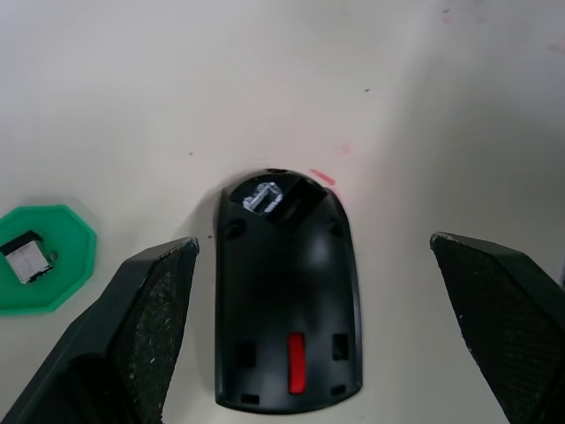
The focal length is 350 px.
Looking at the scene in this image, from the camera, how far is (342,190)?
0.183 metres

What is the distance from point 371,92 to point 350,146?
4.3 cm

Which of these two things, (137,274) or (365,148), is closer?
(137,274)

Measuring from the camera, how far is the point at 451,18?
250 mm

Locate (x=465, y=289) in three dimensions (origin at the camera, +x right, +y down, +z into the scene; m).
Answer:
(0.045, 0.019, 0.086)

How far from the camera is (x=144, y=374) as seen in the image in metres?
0.064

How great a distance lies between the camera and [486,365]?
0.252 feet

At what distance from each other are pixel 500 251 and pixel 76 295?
15.3 cm

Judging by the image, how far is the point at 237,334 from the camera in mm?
129

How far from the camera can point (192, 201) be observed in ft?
0.558

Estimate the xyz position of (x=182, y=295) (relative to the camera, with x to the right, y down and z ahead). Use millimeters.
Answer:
(-26, 21, 88)

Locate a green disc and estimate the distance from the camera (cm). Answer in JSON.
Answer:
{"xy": [48, 258], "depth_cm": 14.3}

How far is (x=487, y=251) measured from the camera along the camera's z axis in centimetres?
7.8

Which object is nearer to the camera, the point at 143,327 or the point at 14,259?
the point at 143,327

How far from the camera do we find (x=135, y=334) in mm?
62

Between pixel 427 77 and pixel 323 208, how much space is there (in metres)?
0.130

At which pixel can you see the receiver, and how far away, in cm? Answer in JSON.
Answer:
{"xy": [26, 258], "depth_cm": 14.0}

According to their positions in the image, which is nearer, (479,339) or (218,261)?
(479,339)

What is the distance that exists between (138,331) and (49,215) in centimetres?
11.9
